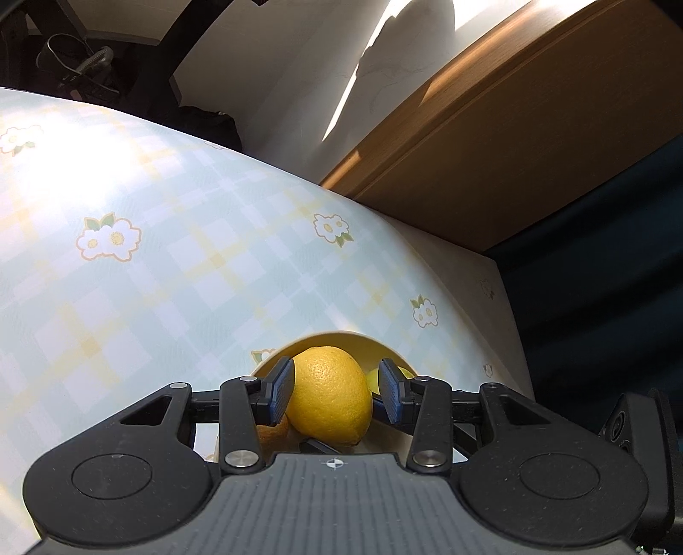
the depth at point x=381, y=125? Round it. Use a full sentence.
The camera's distance to point x=381, y=125 comes out to 35 cm.
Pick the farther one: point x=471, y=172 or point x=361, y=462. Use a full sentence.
Out of point x=471, y=172 and point x=361, y=462, the one further from the camera is point x=471, y=172.
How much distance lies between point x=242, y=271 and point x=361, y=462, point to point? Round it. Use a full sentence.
From point x=242, y=271 to point x=361, y=462 it is 19 cm.
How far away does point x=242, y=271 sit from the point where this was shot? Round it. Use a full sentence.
From the lens, point x=242, y=271 is about 23 cm away.
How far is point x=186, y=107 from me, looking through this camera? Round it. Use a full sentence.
Measured from the camera, point x=186, y=107 is 75 cm away.
